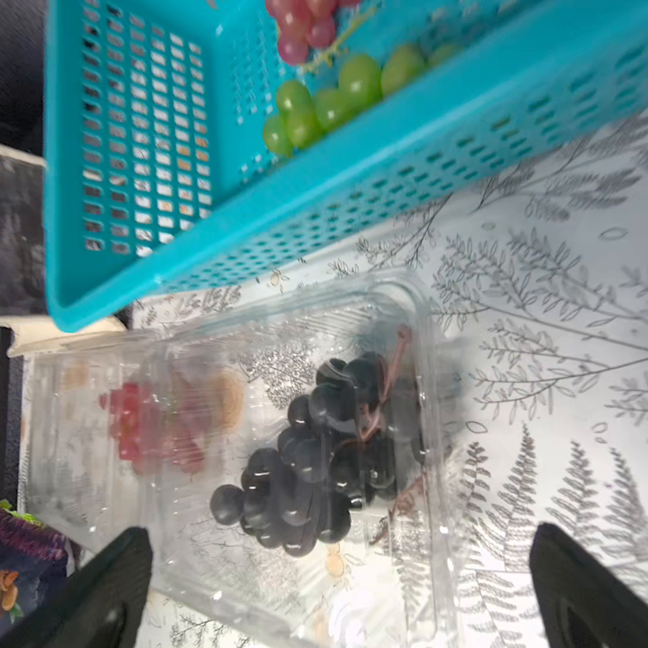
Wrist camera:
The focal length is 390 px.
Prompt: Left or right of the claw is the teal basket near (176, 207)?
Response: left

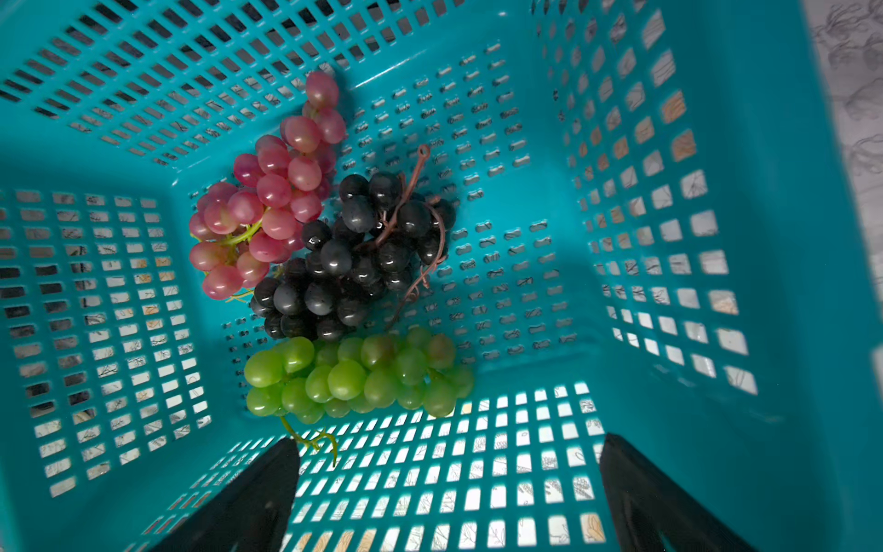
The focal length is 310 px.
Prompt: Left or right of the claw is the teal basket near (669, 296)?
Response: right

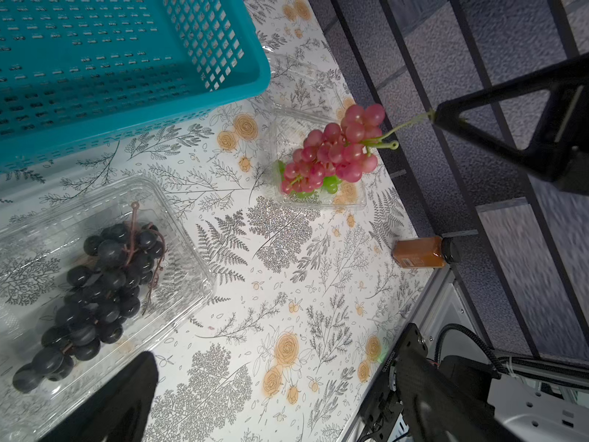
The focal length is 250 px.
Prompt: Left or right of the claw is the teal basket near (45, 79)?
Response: left

